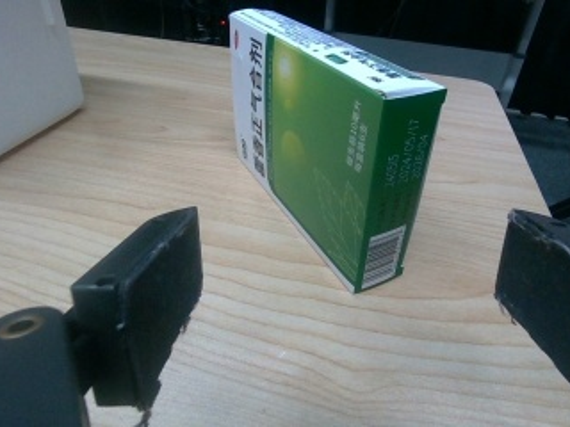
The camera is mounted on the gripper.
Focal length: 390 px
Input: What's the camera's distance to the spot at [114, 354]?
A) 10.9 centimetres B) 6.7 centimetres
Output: B
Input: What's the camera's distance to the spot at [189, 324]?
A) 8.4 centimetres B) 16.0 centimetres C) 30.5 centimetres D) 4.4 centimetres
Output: B
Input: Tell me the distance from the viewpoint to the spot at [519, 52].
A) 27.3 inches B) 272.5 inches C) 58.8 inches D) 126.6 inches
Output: C
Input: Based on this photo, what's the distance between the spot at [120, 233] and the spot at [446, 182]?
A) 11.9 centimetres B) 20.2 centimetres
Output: B
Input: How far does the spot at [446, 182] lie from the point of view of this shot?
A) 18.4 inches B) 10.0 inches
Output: B
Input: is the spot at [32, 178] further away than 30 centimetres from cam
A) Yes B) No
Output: B
